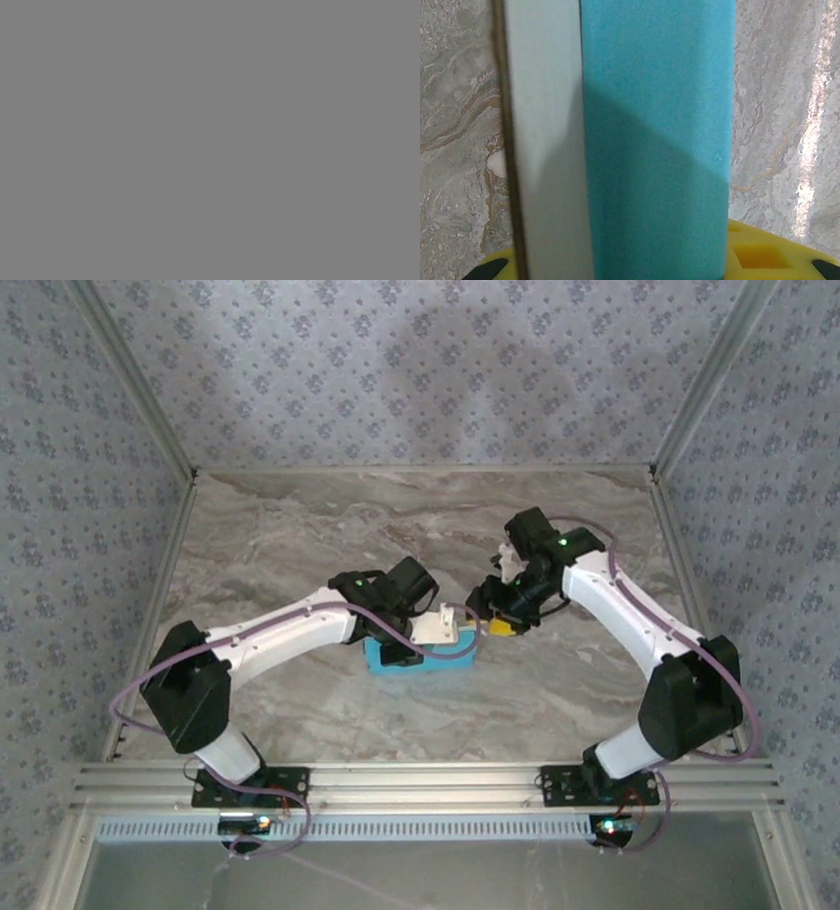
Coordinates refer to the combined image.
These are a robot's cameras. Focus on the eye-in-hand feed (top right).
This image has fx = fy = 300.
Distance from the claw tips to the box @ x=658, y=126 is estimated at 2.0 inches.
